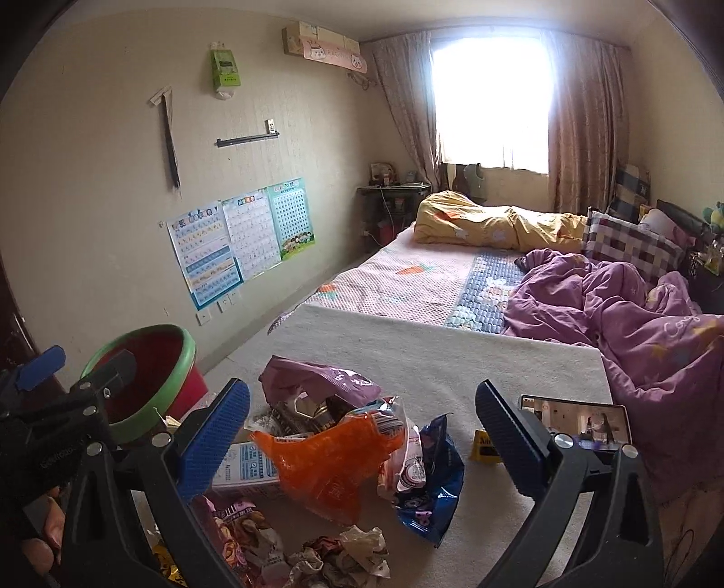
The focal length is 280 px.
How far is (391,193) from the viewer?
2.75 m

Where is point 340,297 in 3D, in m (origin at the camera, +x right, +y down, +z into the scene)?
(-0.094, -0.032, 1.213)

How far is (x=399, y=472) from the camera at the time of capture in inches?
7.32

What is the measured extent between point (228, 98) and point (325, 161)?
108.6cm

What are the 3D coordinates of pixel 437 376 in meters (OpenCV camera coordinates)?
(0.095, 0.092, 0.339)

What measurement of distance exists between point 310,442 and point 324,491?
47mm

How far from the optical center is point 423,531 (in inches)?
5.96

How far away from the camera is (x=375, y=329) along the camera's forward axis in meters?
0.44

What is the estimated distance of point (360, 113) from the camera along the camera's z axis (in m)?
2.44

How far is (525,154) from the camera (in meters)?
2.01

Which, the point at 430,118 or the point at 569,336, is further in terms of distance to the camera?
the point at 430,118

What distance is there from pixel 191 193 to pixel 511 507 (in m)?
1.79

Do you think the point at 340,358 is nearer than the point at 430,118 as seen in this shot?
Yes

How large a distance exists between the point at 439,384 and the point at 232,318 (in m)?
1.71

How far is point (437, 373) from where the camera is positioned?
1.129 feet

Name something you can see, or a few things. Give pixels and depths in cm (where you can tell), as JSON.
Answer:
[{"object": "orange bag", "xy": [331, 462], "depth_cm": 18.4}, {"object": "purple bag", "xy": [317, 382], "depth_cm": 29.3}, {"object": "phone", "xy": [575, 423], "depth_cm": 22.3}, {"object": "purple quilt", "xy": [634, 326]}, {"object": "dark blue bag", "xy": [435, 493], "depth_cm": 18.6}, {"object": "small yellow packet", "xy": [484, 450], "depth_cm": 21.9}]

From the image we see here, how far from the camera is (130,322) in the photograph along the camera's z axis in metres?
1.11

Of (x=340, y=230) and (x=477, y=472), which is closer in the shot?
(x=477, y=472)
